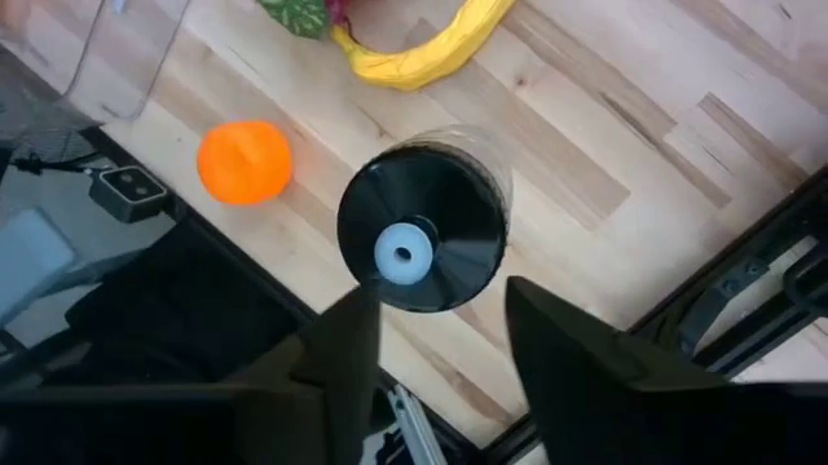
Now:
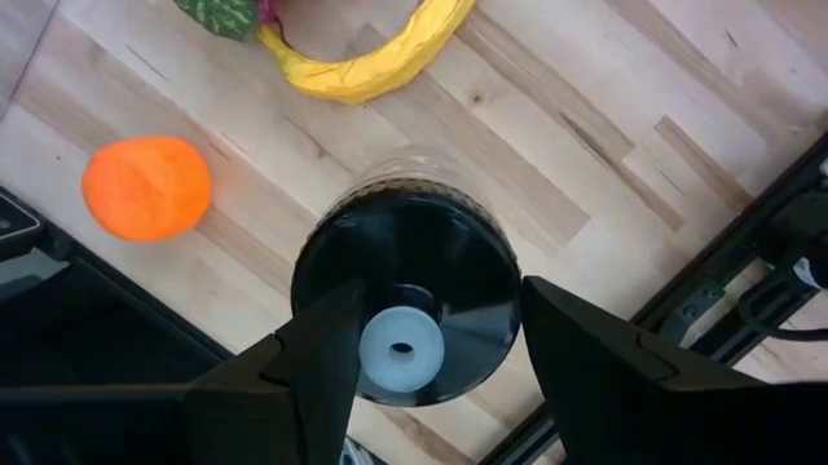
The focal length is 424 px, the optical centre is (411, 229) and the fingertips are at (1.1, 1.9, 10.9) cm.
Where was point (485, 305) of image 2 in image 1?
[474, 239]
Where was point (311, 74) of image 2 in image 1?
[372, 65]
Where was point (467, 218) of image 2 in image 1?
[462, 169]
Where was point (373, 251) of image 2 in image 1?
[393, 193]
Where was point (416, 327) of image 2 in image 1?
[414, 238]
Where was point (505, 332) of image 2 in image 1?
[488, 260]
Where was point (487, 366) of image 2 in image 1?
[474, 283]
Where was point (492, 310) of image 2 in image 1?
[480, 239]
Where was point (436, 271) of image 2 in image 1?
[437, 207]
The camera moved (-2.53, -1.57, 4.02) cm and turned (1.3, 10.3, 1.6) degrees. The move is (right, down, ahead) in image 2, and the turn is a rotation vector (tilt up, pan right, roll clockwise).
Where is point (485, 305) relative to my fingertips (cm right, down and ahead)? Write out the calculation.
Match in image 1: (474, 239)
Lens distortion: small
Corrected for the turn = (474, 239) rotated by (-1.3, -10.3, -1.6) degrees = (398, 248)
Disparity in x = 398 - 485 = -87 px
Pixels from centre = 398 - 411 = -13 px
Depth = (focal length * move right - pixels from centre * move ahead) / disparity = (424 * (-2.53) - (-13) * 4.02) / (-87) = (-1072.72 - (-52.26)) / (-87) = -1020.46 / (-87) = 11.7 cm
Right of the camera = (x - centre x) * depth / focal length = (485 - 411) * 11.7 / 424 = 2.0 cm
Down from the camera = (y - centre y) * depth / focal length = (305 - 229) * 11.7 / 424 = 2.1 cm
Offset = (right, down, depth) - fingertips = (2.0, 2.1, 11.7) - (1.1, 1.9, 10.9) = (0.9, 0.2, 0.8) cm
Between the fingers? maybe
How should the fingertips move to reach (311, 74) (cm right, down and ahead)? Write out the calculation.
Match in image 1: (372, 65)
Lens distortion: small
Corrected for the turn = (372, 65) rotated by (-1.3, -10.3, -1.6) degrees = (289, 73)
Disparity in x = 289 - 311 = -22 px
Pixels from centre = 289 - 411 = -122 px
Depth = (focal length * move right - pixels from centre * move ahead) / disparity = (424 * (-2.53) - (-122) * 4.02) / (-22) = (-1072.72 - (-490.44)) / (-22) = -582.28 / (-22) = 26.5 cm
Right of the camera ≈ -6.3 cm
Down from the camera ≈ -9.8 cm
Offset = (right, down, depth) - fingertips = (-6.3, -9.8, 26.5) - (1.1, 1.9, 10.9) = (-7.4, -11.7, 15.6) cm
Between the fingers? no
